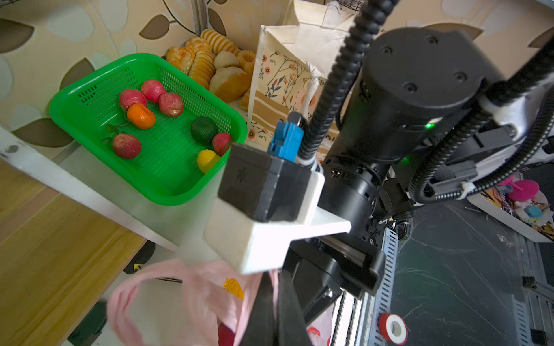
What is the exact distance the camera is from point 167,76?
52.3 cm

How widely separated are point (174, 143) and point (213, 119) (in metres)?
0.12

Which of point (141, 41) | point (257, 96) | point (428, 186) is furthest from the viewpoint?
point (141, 41)

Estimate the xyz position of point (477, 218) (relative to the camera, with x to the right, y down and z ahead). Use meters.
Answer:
(0.637, 0.134, 0.609)

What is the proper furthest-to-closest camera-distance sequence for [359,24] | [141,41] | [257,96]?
[141,41] → [257,96] → [359,24]

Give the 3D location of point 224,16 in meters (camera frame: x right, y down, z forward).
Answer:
(-0.178, -0.503, 0.658)

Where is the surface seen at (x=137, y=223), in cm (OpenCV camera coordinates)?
(-16.9, 5.7, 23.5)

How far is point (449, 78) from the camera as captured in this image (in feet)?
0.33

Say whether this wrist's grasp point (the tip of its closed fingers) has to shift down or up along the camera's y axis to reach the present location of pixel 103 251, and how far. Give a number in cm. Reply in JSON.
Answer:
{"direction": "down", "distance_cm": 4.9}

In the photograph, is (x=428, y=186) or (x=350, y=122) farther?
(x=428, y=186)

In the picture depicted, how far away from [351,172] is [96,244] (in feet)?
1.11

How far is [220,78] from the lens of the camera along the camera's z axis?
57.6cm

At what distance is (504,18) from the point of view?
40.0 centimetres

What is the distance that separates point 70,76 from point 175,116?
21.4 cm

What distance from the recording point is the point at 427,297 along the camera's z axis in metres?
0.48

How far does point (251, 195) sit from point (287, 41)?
1.024 feet

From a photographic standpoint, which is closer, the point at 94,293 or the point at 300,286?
the point at 300,286

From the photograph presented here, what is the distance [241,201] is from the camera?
0.08 m

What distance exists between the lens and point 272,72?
0.36 meters

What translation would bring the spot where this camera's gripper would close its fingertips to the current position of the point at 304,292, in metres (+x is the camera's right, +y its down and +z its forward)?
(0.018, 0.020, 0.029)

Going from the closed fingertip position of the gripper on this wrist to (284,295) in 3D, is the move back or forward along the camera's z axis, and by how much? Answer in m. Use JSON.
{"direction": "back", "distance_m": 0.019}

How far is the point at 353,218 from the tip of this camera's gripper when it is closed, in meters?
0.08

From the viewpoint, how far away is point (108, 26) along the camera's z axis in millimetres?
452

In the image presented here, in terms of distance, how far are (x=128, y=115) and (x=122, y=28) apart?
207 millimetres

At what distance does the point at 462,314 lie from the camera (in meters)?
0.48

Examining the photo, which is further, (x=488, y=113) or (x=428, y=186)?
(x=428, y=186)

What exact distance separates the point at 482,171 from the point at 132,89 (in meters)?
0.68
